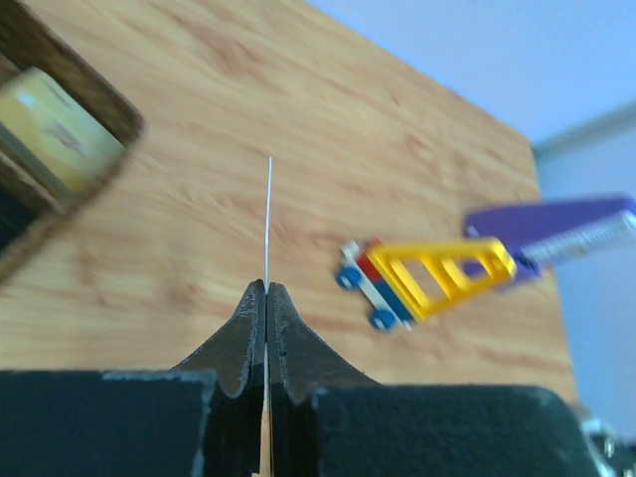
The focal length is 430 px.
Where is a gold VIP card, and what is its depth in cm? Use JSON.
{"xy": [66, 146], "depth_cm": 32.4}
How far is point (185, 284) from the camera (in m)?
0.38
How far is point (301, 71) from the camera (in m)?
0.55
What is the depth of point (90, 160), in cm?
33.2
